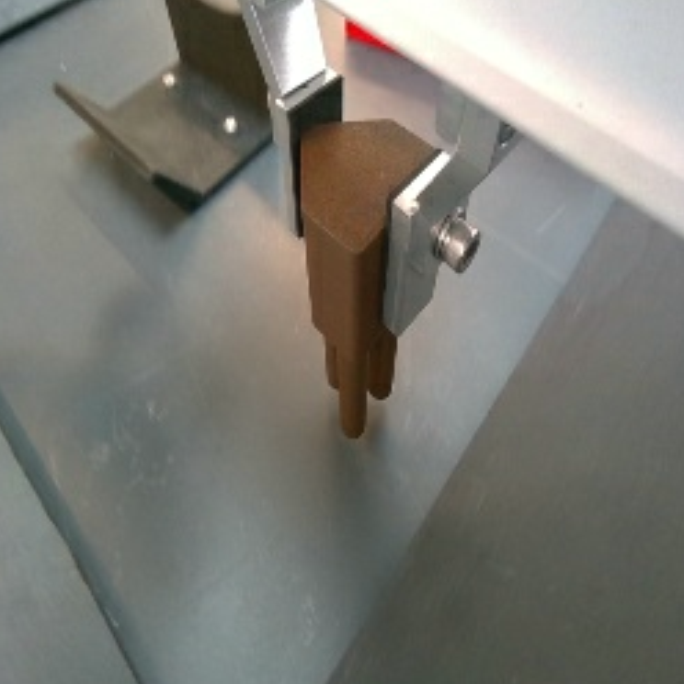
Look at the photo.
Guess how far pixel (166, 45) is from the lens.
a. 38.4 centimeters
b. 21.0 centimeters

a

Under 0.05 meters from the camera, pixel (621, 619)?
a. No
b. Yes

a

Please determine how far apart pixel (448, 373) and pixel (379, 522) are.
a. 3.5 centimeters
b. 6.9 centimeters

b

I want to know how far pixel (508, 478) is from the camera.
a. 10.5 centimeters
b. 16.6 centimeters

b

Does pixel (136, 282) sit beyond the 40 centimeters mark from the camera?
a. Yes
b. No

b

